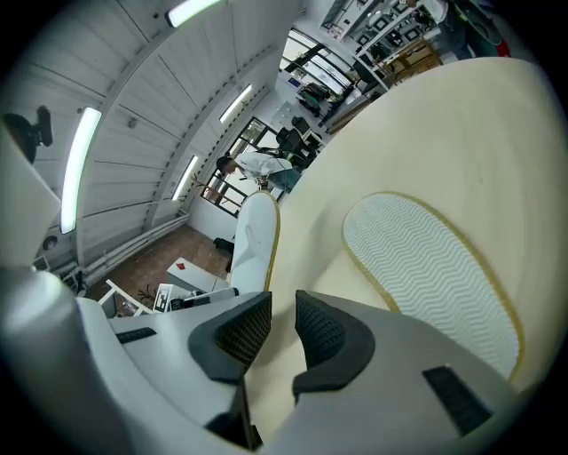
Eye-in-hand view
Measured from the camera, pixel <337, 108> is 3883 millimeters away.
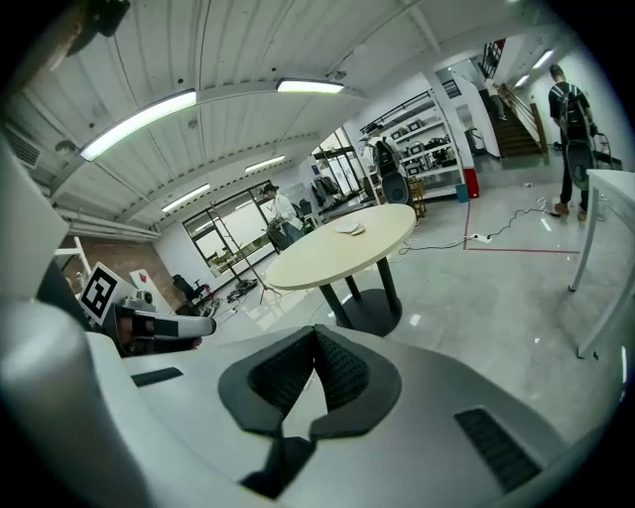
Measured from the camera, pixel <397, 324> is 972 millimeters away.
